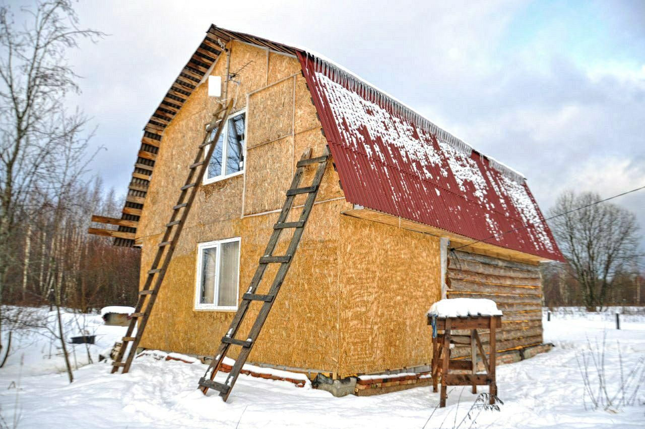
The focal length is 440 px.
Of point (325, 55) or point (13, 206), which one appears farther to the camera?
point (325, 55)

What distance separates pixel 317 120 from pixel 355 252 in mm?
2263

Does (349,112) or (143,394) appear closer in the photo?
(143,394)

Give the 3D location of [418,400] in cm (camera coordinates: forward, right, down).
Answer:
(646, 140, 272)

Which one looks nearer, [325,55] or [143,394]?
[143,394]

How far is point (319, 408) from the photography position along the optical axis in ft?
18.2

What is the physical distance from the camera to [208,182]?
378 inches

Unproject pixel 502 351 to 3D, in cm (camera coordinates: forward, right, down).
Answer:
(1095, 446, 337)

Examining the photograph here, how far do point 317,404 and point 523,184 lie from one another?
1130cm

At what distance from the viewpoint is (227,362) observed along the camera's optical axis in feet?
25.9

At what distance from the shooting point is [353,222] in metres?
7.00

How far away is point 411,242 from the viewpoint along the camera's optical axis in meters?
8.20

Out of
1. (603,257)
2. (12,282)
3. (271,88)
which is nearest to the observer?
(12,282)

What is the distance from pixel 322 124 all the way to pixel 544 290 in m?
45.0

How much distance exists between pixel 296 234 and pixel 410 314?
2.98 metres

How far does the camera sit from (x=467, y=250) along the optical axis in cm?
985

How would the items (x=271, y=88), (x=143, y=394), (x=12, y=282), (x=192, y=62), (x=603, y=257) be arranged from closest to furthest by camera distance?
(x=143, y=394) → (x=12, y=282) → (x=271, y=88) → (x=192, y=62) → (x=603, y=257)

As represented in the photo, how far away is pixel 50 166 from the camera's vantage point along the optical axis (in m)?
6.39

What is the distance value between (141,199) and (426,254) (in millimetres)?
7616

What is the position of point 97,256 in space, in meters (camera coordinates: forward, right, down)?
(23.69, -12.07, 2.23)

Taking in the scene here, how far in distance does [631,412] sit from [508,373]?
157 inches

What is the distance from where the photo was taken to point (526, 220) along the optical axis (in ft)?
40.3

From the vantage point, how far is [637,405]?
5570mm
